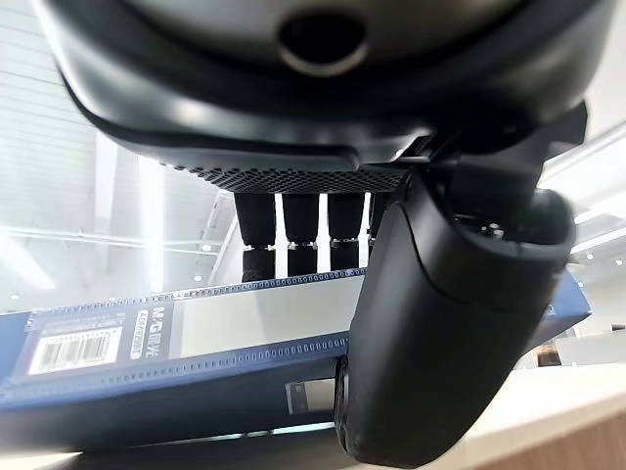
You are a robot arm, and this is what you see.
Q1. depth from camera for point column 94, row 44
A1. 4.4 cm.

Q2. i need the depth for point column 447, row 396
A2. 7.1 cm.

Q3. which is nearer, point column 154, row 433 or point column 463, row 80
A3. Point column 463, row 80.

